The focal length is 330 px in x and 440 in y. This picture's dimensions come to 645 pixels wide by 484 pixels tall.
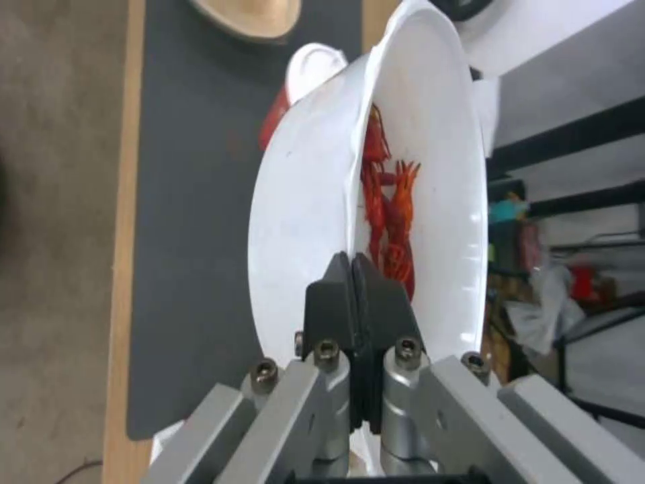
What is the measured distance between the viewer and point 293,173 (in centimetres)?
17.7

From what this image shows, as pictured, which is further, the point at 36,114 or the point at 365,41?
the point at 36,114

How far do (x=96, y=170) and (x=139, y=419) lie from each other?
36.72 inches

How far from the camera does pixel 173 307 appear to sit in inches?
19.25

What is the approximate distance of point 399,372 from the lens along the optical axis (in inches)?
3.65

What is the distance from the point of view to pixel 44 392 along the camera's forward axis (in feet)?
3.386

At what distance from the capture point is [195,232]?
507 mm

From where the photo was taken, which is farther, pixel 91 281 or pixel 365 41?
pixel 91 281

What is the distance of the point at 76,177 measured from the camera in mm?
1100

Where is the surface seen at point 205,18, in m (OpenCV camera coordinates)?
(-0.193, -0.275, 0.525)

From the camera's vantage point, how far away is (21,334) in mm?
1013

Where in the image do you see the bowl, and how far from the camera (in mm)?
[302,202], 169 mm

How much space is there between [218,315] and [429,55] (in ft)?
1.409

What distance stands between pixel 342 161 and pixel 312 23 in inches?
22.00

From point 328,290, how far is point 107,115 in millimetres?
1338

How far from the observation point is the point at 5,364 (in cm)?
99.3

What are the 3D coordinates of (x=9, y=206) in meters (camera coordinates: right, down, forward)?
(-0.991, -0.089, 1.015)

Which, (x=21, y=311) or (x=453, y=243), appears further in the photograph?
(x=21, y=311)
